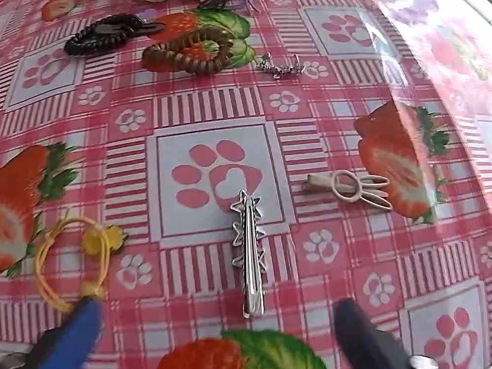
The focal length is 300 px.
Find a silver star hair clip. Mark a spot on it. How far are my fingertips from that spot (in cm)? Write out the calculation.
Where the fingertips would meet: pixel (215, 294), depth ≈ 13.1 cm
Silver star hair clip: pixel (250, 261), depth ≈ 14.3 cm
Ahead = object depth - fingertip depth = 14.3 - 13.1 = 1.2 cm
Right of the fingertips ≈ 1.6 cm
Down from the fingertips ≈ -1.3 cm
Distance = sqrt(ahead^2 + right^2 + down^2) = sqrt(1.2^2 + 1.6^2 + (-1.3)^2) = 2.4 cm
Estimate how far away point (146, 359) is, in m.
0.139
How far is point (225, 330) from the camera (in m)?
0.142
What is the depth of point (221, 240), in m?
0.156
